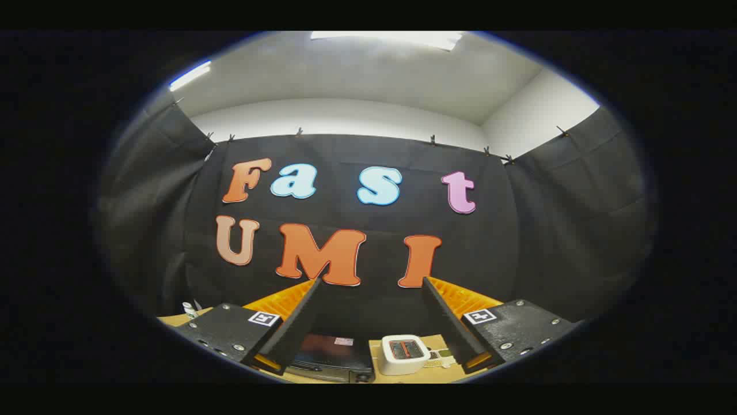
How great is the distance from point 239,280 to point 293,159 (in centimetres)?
74.9

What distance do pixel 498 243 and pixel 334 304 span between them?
819 millimetres

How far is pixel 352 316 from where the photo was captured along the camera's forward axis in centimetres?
66.0

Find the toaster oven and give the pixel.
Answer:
(331,358)

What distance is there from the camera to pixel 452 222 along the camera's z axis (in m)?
0.793

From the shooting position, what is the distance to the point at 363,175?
2.799ft

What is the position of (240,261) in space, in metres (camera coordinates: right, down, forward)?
(-0.626, 0.250, 0.705)

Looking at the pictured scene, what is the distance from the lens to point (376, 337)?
0.635 m

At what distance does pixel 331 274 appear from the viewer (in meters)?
0.709

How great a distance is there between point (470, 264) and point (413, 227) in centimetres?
33.3

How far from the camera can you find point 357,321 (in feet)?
2.146

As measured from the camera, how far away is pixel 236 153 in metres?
0.881

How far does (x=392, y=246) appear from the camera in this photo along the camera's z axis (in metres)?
0.752

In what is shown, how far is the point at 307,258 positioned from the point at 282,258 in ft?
0.383

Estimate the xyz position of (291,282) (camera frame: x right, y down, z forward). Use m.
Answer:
(-0.344, 0.323, 0.697)
